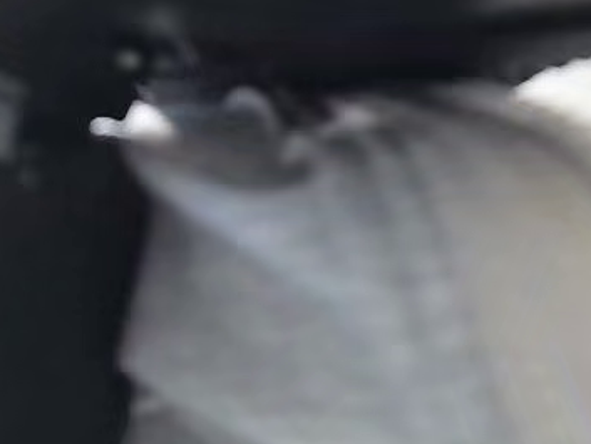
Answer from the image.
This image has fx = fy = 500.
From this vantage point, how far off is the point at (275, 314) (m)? 0.073 metres.
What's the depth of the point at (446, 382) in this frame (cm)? 6.7 centimetres.
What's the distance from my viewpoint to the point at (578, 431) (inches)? 2.8 inches.
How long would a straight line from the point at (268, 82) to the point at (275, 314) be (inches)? 1.3 inches.
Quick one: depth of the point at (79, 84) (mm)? 65 millimetres.
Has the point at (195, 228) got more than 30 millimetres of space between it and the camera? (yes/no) Yes.
